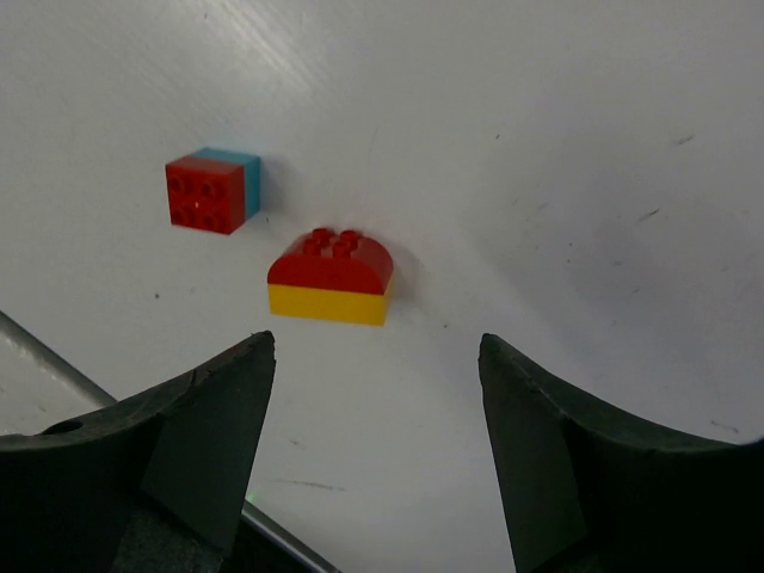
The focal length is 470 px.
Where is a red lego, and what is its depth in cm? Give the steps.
Position in the image: (205, 188)
Edges: (168, 195), (244, 195)
Apparent size = 244 − 168 = 76 px
Physical size ≈ 3.5 cm
Distance = focal length × physical size / apparent size = 470 × 3.5 / 76 = 21.6 cm
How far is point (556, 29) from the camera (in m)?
0.199
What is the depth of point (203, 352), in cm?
32.3
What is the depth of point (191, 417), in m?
0.091
